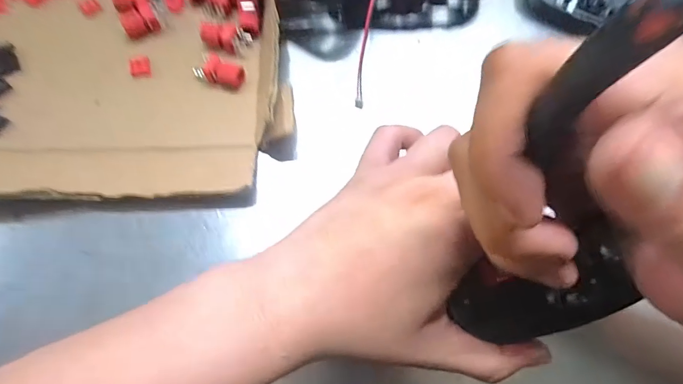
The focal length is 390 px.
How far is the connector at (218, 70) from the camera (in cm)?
25.4
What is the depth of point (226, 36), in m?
0.26
